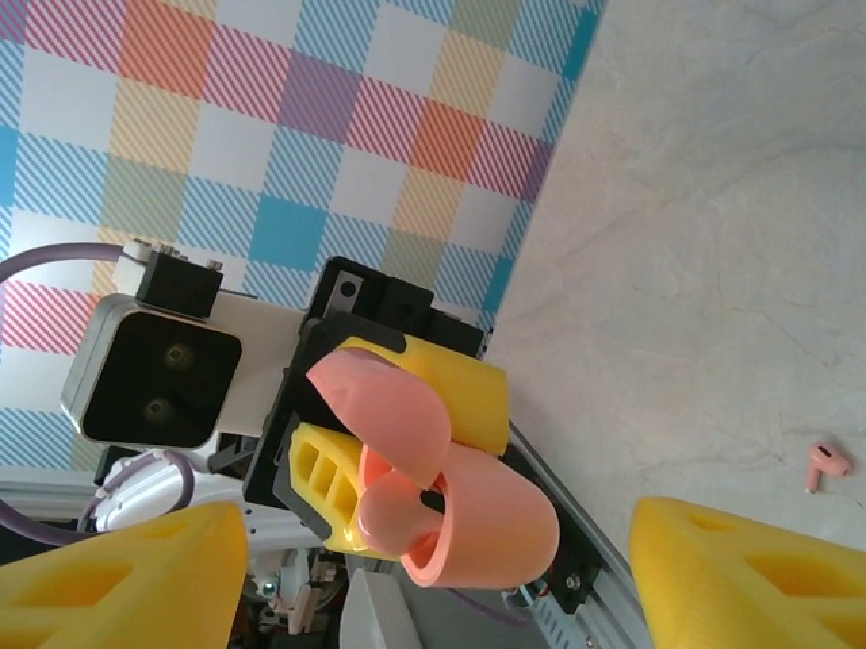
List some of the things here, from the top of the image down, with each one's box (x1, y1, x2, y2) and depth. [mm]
1. colorful checkered tablecloth: [0, 0, 602, 469]; 654 mm
2. pink earbud: [805, 443, 852, 494]; 316 mm

